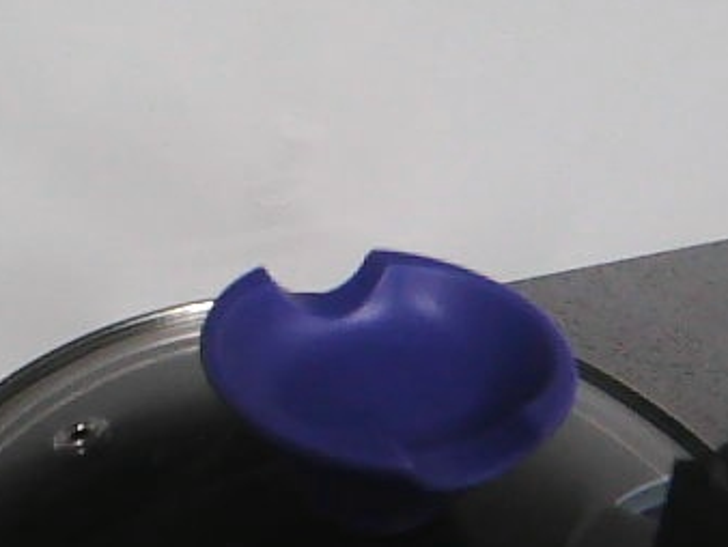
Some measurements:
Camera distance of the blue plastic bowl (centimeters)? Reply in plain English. 18.4cm, roughly.
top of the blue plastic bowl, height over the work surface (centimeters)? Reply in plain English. It reaches 19.4cm.
